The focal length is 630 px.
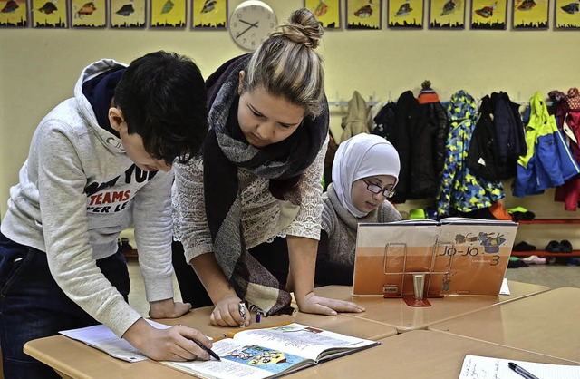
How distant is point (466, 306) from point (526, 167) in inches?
147

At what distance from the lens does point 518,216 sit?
17.0 ft

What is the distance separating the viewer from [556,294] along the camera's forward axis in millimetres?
1797

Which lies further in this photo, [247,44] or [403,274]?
[247,44]

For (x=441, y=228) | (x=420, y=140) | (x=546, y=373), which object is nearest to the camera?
(x=546, y=373)

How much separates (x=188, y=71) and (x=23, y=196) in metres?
0.53

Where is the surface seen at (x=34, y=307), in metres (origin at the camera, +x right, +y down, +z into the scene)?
(-0.55, 0.26, 1.36)

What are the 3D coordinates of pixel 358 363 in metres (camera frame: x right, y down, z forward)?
(0.12, 0.32, 1.14)

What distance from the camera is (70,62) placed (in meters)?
5.10

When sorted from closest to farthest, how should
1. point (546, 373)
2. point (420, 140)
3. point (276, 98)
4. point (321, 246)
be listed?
1. point (546, 373)
2. point (276, 98)
3. point (321, 246)
4. point (420, 140)

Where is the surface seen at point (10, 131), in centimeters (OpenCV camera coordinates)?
(-230, -47, 514)

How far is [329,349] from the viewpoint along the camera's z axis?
1182 millimetres

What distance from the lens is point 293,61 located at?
4.39 feet

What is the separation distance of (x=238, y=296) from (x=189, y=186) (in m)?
0.30

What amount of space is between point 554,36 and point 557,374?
4.85 metres

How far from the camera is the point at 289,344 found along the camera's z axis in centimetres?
122

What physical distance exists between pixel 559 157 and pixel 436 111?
3.47 ft

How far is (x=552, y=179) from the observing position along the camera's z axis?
500 cm

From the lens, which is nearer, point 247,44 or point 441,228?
point 441,228

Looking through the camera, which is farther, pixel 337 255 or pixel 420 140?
pixel 420 140

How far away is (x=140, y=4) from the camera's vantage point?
509cm

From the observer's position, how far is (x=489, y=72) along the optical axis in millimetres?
5281

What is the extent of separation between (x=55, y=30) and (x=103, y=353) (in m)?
4.48
